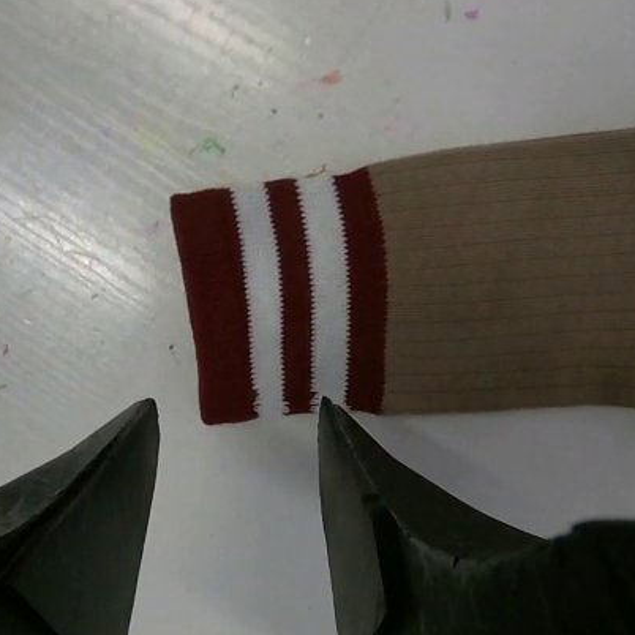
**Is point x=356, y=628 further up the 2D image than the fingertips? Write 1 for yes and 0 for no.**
0

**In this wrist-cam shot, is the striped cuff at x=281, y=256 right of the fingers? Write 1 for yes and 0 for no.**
1

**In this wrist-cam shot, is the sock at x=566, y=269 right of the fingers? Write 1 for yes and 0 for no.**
1

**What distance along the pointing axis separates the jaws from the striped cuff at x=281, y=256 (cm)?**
5.8

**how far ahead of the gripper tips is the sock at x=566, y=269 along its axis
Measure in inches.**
2.0

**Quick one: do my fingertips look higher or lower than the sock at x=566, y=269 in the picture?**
lower

